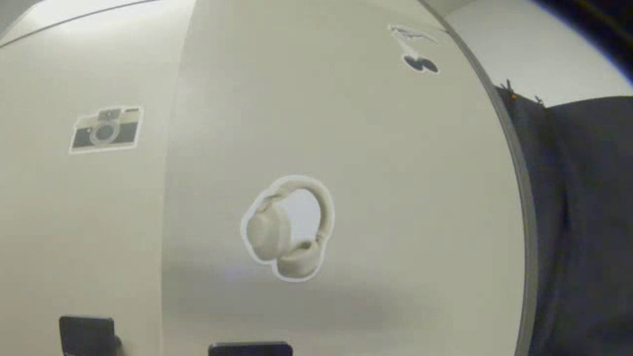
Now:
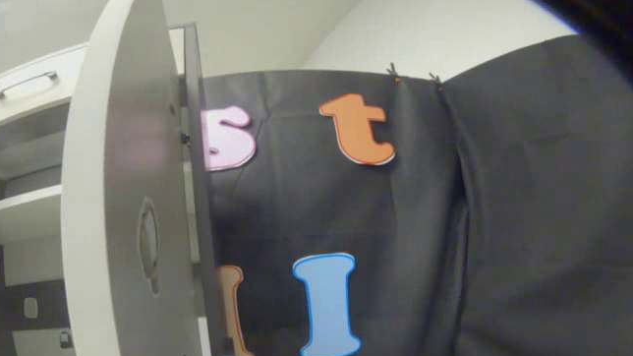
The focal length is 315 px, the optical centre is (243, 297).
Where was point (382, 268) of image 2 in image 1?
hidden
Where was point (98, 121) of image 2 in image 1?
moved
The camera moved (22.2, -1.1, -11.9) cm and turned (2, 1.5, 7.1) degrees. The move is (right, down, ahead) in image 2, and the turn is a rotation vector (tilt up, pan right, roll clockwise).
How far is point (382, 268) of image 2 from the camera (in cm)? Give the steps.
Same point in image 1: hidden, so can't triangulate
Depth ≈ 64.4 cm
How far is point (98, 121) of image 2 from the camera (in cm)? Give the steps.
Same point in image 1: it moved, so can't triangulate
Depth ≈ 8.0 cm
